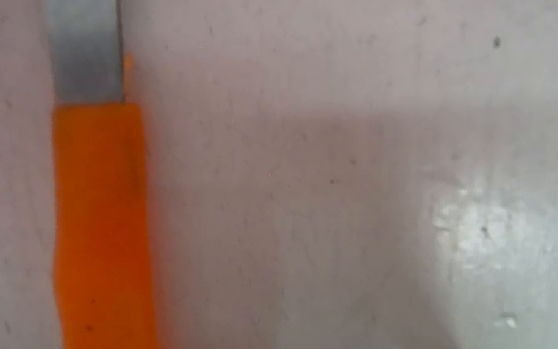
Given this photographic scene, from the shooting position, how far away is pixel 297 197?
8.3 cm

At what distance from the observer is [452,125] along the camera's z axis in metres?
0.079

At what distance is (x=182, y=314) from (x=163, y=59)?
5.2 cm

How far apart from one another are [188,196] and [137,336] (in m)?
0.030

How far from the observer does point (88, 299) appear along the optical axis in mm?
80

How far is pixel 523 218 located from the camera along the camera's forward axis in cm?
8.6

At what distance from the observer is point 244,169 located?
81 mm

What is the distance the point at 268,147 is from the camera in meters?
0.079

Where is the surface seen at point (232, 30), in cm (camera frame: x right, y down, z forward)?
(-0.9, -2.4, 7.2)

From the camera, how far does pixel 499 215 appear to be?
0.085m

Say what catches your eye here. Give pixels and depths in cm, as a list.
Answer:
- lone orange-handled sickle (103, 242): 7.8 cm
- white tabletop (489, 52): 7.5 cm

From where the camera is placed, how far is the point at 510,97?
77 mm

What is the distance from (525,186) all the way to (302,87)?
0.156 feet

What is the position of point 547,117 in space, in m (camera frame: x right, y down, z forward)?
(0.049, -0.010, 0.079)

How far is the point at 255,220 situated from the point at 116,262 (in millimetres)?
29
